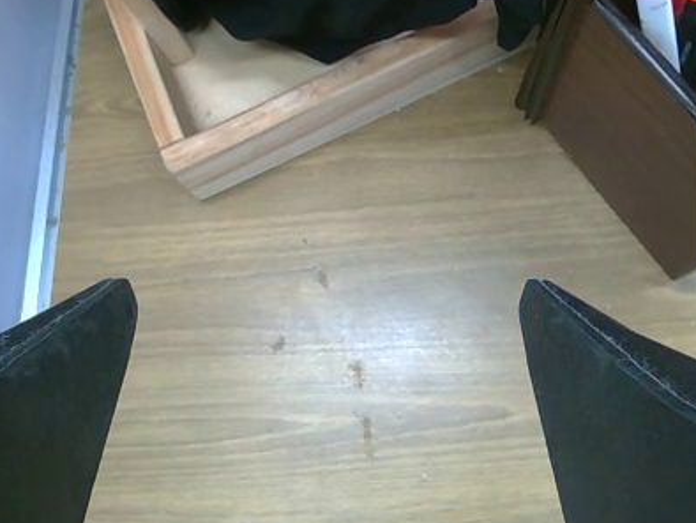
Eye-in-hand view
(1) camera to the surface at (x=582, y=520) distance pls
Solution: 11.6 centimeters
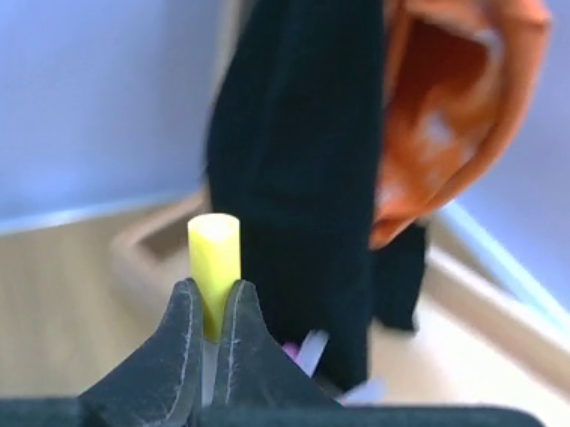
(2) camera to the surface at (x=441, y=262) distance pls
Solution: 58.8 centimeters
